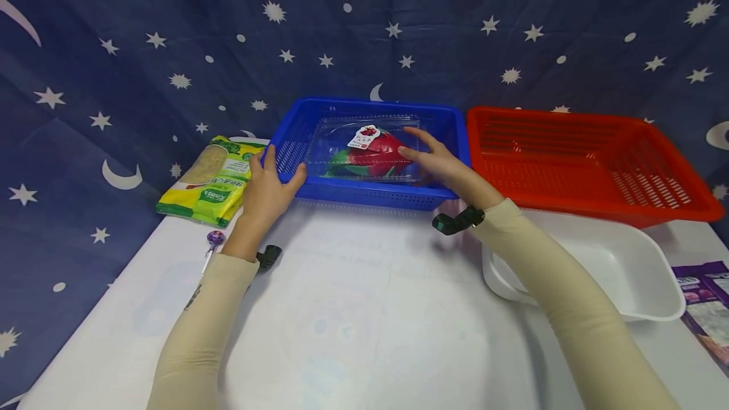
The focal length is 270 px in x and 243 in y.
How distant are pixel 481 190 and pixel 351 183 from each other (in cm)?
23.6

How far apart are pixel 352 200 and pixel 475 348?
0.328m

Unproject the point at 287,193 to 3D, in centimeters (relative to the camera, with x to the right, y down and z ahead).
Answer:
(-11.5, -2.0, 40.7)

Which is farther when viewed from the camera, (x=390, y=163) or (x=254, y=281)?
(x=390, y=163)

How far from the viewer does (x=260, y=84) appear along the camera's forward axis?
555mm

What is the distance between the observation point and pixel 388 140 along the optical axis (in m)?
0.502

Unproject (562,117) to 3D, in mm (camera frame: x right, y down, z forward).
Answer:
(406, -199, 557)

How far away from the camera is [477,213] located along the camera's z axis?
1.198 ft

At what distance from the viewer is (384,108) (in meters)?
0.587

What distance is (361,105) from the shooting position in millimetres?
584

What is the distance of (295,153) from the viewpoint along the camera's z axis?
0.542 m

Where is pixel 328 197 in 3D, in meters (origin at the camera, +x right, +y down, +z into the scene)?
(-0.071, -0.017, 0.538)

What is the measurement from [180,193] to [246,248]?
0.233 m

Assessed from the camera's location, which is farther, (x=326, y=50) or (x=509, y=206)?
(x=326, y=50)

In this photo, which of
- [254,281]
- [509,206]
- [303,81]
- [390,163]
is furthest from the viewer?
[303,81]

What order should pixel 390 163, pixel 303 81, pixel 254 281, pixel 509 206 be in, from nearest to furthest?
pixel 509 206, pixel 254 281, pixel 390 163, pixel 303 81

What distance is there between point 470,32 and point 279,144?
37.6 cm

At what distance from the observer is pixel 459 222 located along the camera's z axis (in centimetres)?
37.8

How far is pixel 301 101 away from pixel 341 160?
179mm

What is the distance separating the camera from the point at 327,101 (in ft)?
1.917

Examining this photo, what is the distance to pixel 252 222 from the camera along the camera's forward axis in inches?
14.85

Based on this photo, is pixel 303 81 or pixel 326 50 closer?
pixel 326 50

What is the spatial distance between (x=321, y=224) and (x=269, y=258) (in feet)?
0.376
